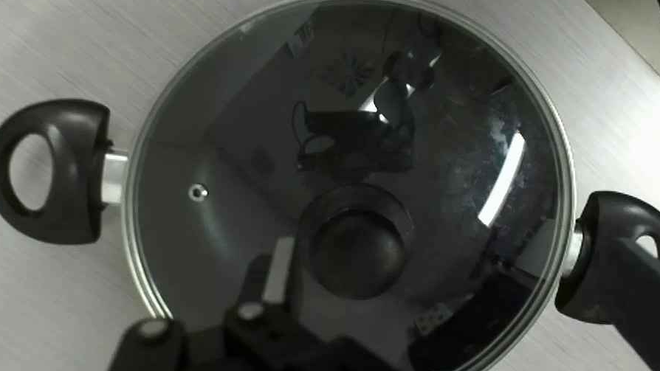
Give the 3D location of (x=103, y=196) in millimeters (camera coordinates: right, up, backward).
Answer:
(-124, -6, -302)

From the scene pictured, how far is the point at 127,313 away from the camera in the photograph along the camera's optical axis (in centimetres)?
43.8

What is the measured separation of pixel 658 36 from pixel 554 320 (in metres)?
0.23

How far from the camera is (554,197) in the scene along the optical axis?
294 millimetres

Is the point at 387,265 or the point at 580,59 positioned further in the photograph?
the point at 580,59

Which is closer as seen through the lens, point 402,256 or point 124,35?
point 402,256

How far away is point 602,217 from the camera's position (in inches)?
11.82

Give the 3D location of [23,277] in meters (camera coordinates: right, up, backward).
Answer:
(-0.238, -0.072, -0.429)

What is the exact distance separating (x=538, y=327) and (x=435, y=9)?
28.9cm

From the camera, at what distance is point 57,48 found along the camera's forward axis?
38.3cm

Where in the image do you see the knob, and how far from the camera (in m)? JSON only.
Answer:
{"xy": [356, 254], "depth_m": 0.249}

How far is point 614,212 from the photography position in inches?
11.81

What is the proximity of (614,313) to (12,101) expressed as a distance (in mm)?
402

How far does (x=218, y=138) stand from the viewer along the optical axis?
298 millimetres

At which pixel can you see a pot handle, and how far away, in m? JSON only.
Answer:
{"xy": [612, 254], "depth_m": 0.150}

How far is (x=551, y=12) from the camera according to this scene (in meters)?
0.38

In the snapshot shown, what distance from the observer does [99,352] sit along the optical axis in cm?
44.7

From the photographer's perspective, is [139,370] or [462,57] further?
[462,57]

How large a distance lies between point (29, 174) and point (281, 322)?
14.31 inches
